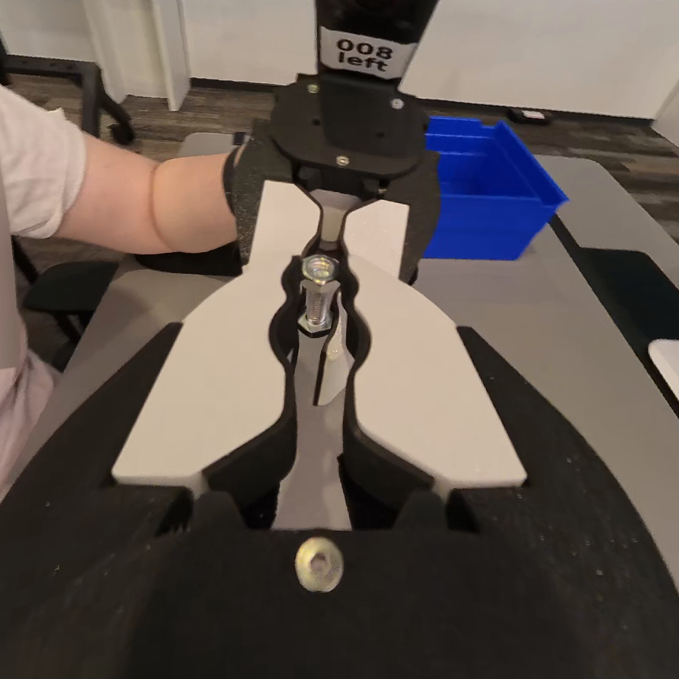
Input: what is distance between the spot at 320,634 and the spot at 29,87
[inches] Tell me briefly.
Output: 131.9 inches or so.
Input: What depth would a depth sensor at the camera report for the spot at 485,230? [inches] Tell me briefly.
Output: Around 18.5 inches.
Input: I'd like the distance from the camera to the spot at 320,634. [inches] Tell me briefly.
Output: Roughly 1.9 inches from the viewpoint.
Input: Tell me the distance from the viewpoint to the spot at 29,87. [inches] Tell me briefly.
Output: Approximately 87.5 inches.
